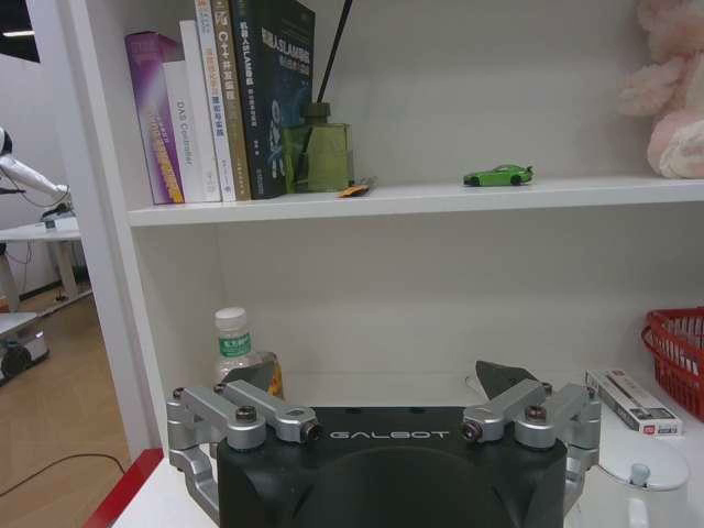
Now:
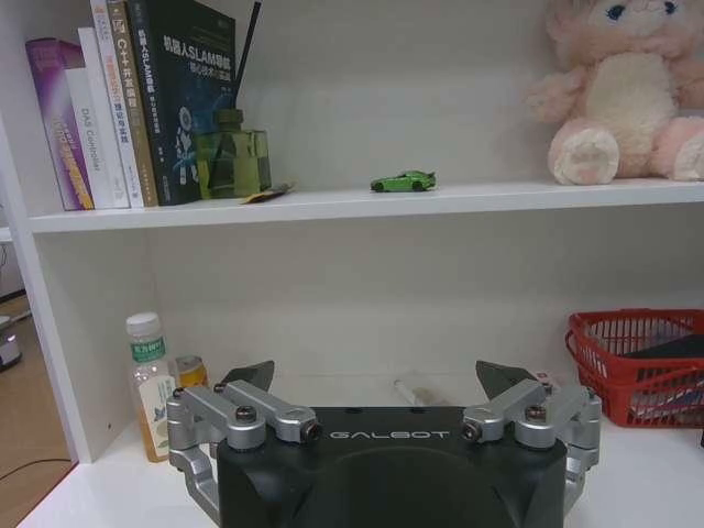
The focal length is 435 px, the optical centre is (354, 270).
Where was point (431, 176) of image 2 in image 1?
[529, 170]
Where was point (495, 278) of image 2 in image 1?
[569, 275]
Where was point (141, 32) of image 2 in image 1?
[243, 24]
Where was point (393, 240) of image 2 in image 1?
[466, 236]
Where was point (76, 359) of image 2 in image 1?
[163, 353]
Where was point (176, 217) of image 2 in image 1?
[277, 210]
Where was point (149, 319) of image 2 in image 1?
[237, 314]
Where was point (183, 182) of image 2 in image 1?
[274, 175]
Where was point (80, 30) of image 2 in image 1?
[182, 23]
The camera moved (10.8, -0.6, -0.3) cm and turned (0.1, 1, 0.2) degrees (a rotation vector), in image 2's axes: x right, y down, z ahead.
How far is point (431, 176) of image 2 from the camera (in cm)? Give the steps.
In image 1: (529, 170)
Lens distortion: small
Without the rotation = (529, 170) rotated by (-0.1, -1, -0.2) degrees = (520, 171)
Parallax in x = 520 - 431 = 89 px
Pixels from centre = 520 - 354 = 166 px
Depth = (focal length * move right - pixels from centre * move ahead) / parallax = (435 * 10.8 - 166 * (-0.3)) / 89 = (4698 - (-49.8)) / 89 = 4747.8 / 89 = 53.3 cm
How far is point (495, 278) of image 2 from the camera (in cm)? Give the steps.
In image 1: (569, 275)
Lens distortion: small
Without the rotation = (569, 275) rotated by (-0.1, -1, -0.2) degrees = (560, 275)
Parallax in x = 560 - 495 = 65 px
Pixels from centre = 560 - 354 = 206 px
Depth = (focal length * move right - pixels from centre * move ahead) / parallax = (435 * 10.8 - 206 * (-0.3)) / 65 = (4698 - (-61.8)) / 65 = 4759.8 / 65 = 73.2 cm
